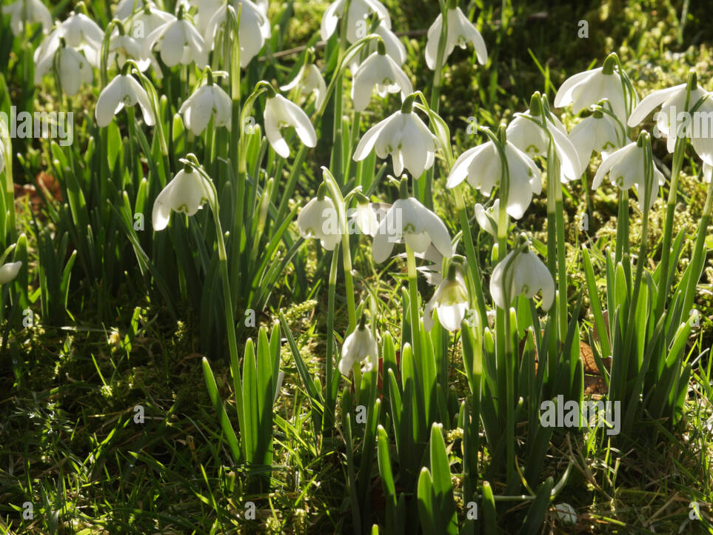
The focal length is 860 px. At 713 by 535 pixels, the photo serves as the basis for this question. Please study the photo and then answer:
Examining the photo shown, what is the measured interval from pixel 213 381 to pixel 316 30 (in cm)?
234

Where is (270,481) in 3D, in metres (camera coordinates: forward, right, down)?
(1.76, -0.17, 0.43)

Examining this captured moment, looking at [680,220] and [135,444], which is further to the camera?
[680,220]

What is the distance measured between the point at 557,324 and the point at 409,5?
7.68ft

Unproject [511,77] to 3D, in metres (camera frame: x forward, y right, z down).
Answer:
(3.13, 0.56, -0.69)

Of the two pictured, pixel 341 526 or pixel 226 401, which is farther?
pixel 226 401

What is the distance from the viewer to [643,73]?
2.97m

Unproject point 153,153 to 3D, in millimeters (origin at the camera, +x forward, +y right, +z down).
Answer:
(2207, -518, -292)

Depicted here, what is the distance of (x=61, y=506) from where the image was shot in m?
1.76

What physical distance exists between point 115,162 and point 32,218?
294mm

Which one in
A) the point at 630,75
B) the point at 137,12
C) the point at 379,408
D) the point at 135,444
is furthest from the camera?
the point at 630,75

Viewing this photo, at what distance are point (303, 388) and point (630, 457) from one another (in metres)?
0.73

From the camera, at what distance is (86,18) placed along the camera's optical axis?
2348mm

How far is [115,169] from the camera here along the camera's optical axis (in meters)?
2.35

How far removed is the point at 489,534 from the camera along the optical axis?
148cm

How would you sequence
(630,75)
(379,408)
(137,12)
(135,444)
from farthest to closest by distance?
(630,75) > (137,12) > (135,444) > (379,408)

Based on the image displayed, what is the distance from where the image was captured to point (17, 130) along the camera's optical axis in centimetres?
309

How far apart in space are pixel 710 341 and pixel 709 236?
387mm

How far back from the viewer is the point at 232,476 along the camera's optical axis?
1669 mm

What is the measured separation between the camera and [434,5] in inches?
143

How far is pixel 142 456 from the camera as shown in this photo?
1.85m

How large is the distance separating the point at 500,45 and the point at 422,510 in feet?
7.87

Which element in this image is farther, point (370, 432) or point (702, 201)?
point (702, 201)
